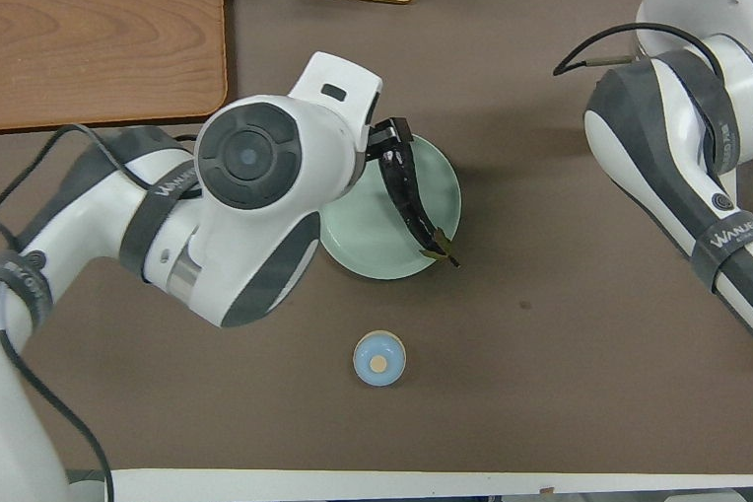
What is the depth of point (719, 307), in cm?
83.9
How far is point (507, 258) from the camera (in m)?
0.844
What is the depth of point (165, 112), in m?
0.847
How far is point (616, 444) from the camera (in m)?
0.817
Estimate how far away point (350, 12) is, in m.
0.875
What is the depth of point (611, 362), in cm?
83.7
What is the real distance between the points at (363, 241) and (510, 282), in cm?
19.0
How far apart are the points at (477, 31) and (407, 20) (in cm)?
9.1
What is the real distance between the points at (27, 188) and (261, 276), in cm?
52.3
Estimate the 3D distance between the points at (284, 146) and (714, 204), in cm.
28.0
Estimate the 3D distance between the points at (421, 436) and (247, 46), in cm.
53.1
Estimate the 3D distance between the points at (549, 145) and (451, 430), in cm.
37.0
